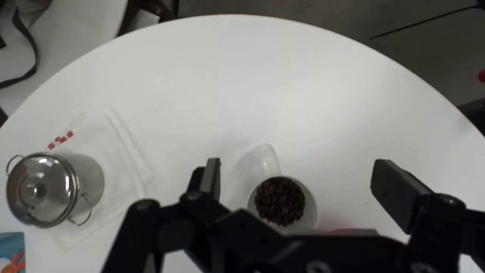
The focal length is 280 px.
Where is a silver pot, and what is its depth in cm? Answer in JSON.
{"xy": [54, 181], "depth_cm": 33.9}
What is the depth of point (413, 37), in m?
1.24
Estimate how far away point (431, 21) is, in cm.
123.8
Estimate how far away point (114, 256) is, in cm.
8.3
